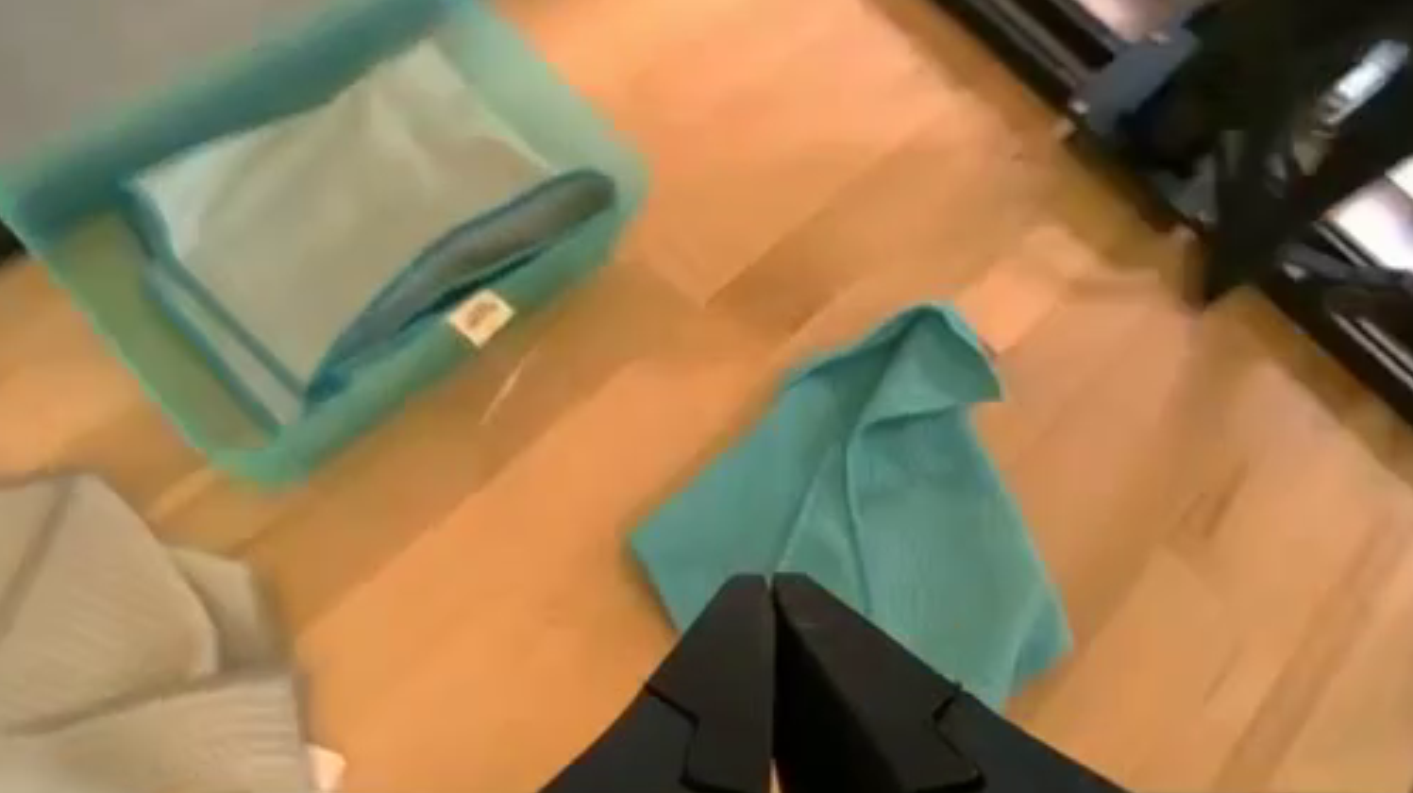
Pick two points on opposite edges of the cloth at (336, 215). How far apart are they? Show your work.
True size ≈ 20.0 cm
Opposite edges: (179, 322), (492, 111)
Size in pixels = √((492 - 179)² + (322 - 111)²) = 377 px
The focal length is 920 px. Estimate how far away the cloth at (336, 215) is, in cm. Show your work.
Distance = focal length × true size / size in pixels = 920 × 20.0 / 377 = 48.8 cm
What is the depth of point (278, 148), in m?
0.479
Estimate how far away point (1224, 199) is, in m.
0.268
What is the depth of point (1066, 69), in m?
0.632
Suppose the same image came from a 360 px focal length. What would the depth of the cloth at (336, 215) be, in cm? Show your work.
Distance = focal length × true size / size in pixels = 360 × 20.0 / 377 = 19.1 cm
